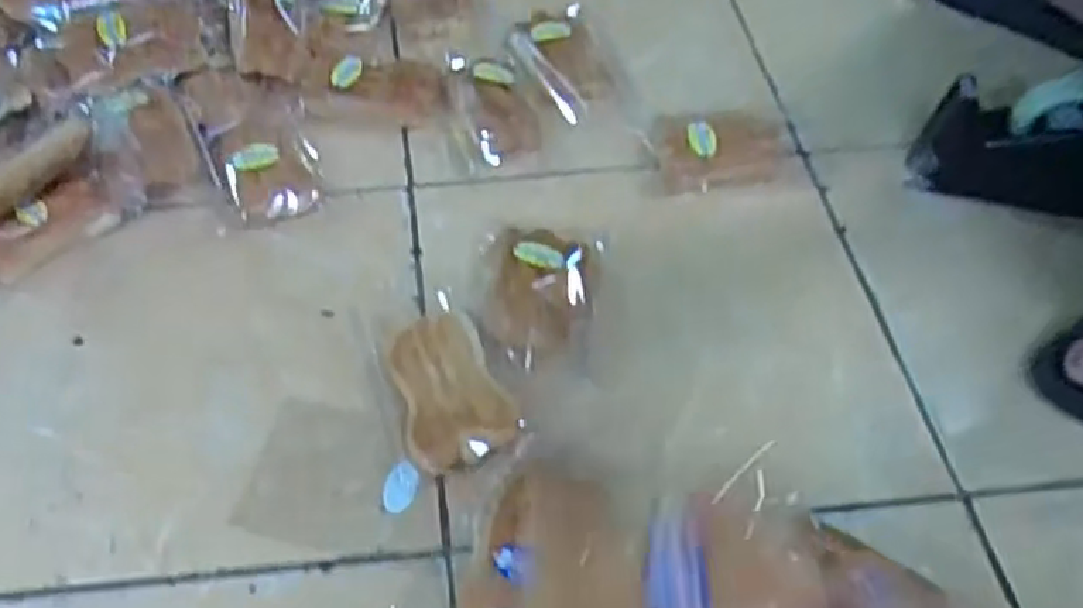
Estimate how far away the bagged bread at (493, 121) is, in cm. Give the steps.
Edges: (489, 56), (489, 169)
Physical size ≈ 12.0 cm
Apparent size = 169 - 56 = 113 px
Focal length ≈ 990 px
Distance from the camera = focal length × physical size / apparent size = 990 × 12.0 / 113 = 105.1 cm
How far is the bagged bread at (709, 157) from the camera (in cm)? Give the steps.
Edges: (653, 158), (792, 146)
Physical size ≈ 14.0 cm
Apparent size = √((792 - 653)² + (158 - 146)²) = 140 px
Distance from the camera = focal length × physical size / apparent size = 990 × 14.0 / 140 = 99.0 cm
